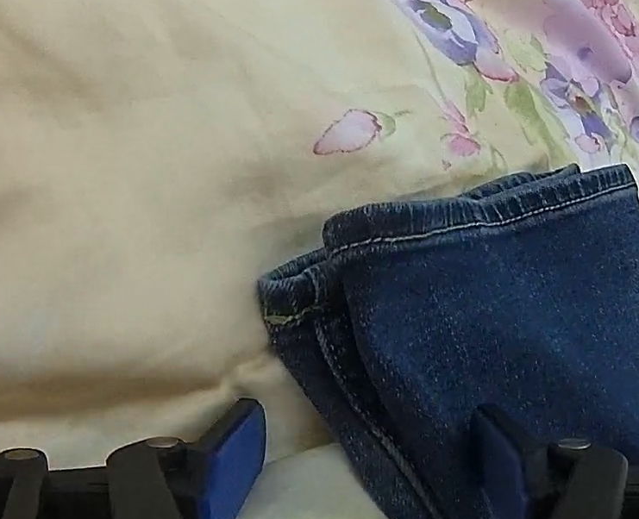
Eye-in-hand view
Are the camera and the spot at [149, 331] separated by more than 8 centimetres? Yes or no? Yes.
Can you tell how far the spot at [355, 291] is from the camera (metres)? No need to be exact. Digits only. 0.15
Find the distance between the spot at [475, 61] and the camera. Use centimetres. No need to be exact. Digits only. 26
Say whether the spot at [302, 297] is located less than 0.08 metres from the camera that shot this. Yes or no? No.
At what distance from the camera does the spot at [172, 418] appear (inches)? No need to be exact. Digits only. 5
